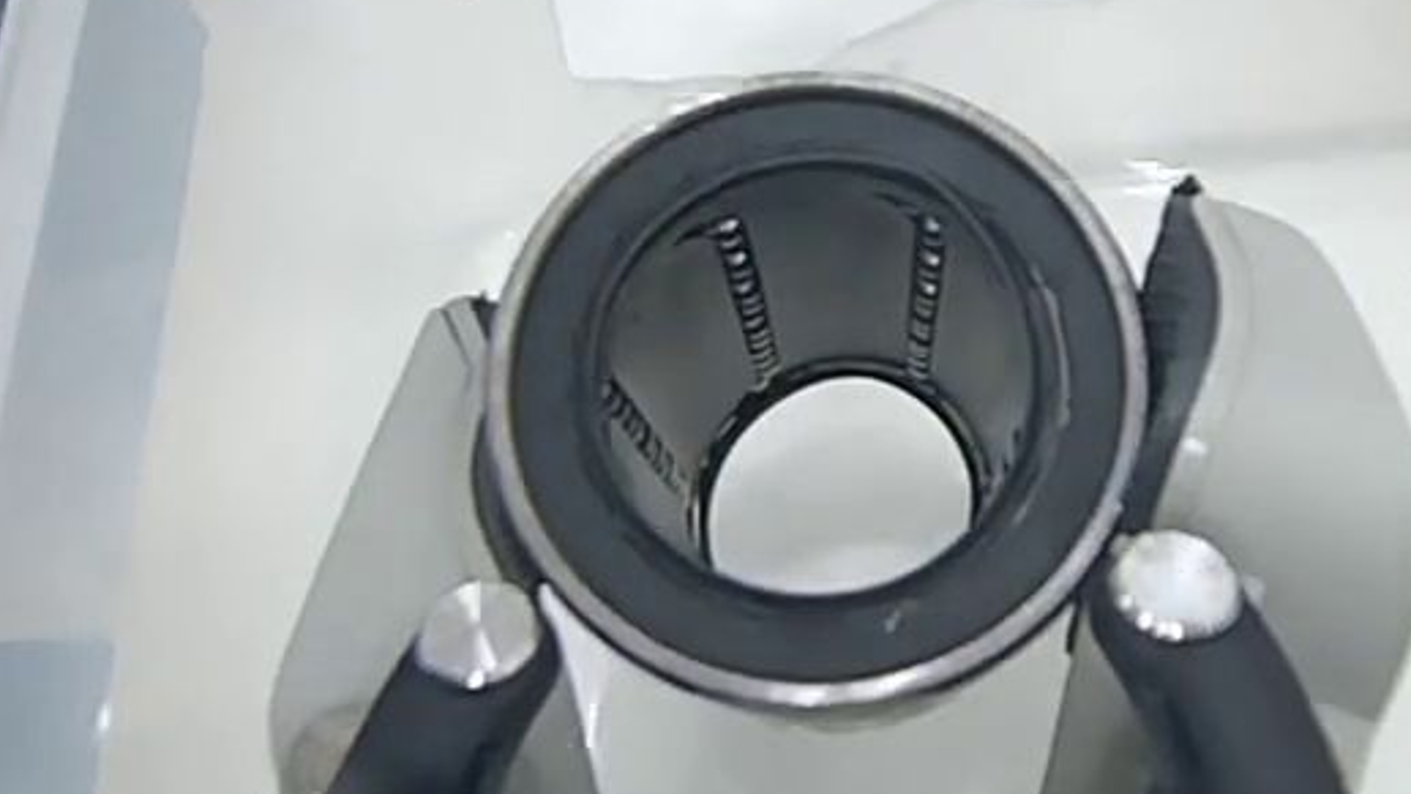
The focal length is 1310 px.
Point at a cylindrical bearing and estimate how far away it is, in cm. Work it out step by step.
Position in the image: (590, 522)
Edge pixels: (492, 395), (1144, 395)
Size in the image = 1144 - 492 = 652 px
Real size: about 5.1 cm
Depth = focal length * real size / size in the image = 1310 * 5.1 / 652 = 10.2 cm
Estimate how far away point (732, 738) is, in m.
0.194
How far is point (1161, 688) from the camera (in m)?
0.082
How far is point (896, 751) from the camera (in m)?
0.190
